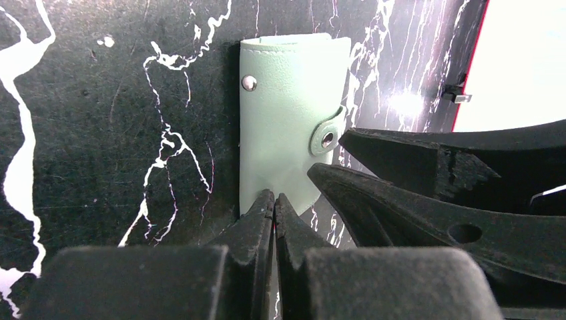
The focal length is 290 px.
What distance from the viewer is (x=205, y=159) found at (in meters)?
0.13

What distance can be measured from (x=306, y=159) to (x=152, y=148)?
0.08 metres

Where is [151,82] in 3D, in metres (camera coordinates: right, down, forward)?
(-0.044, -0.028, 0.099)

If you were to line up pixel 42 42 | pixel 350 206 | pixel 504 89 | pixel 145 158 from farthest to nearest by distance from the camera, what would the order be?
pixel 504 89, pixel 350 206, pixel 145 158, pixel 42 42

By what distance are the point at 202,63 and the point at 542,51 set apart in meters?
0.53

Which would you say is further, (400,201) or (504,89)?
(504,89)

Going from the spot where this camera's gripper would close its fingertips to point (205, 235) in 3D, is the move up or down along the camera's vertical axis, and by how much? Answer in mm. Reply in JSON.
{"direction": "down", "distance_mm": 18}

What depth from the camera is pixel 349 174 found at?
138 mm

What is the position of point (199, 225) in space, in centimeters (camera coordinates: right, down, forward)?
(-3.8, 3.0, 13.9)

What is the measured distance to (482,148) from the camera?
0.400 feet

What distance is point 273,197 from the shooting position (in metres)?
0.15

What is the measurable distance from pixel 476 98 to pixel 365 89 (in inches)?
13.11

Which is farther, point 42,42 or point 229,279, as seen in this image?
point 42,42

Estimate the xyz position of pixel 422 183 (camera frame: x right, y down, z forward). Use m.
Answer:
(0.077, 0.011, 0.153)

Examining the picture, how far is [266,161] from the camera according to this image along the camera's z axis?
0.477 feet

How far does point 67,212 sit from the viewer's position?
0.09 m

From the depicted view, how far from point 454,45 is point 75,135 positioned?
495 millimetres

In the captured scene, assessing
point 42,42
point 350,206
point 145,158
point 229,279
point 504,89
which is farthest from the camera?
point 504,89

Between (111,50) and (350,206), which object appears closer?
(111,50)

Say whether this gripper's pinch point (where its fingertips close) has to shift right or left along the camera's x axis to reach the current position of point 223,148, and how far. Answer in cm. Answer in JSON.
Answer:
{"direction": "left", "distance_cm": 2.3}

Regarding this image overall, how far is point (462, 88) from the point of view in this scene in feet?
1.48

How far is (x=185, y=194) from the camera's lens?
0.13 metres

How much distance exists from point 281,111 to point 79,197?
0.09m

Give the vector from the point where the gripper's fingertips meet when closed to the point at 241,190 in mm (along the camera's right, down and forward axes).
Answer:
(-16, -3, 1)

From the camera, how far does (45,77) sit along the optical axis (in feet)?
0.25

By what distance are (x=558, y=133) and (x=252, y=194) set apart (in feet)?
0.43

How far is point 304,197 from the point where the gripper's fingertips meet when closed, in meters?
0.03
